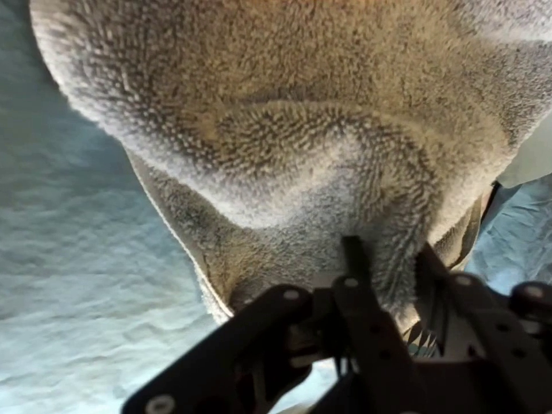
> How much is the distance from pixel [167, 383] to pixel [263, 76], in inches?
around 4.3 in
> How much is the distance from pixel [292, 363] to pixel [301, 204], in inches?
around 2.4 in
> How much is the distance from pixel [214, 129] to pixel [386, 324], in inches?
around 3.2 in
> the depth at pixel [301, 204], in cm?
around 16.1 cm
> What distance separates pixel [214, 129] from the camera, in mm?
around 140 mm
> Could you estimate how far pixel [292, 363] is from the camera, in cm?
around 12.0 cm
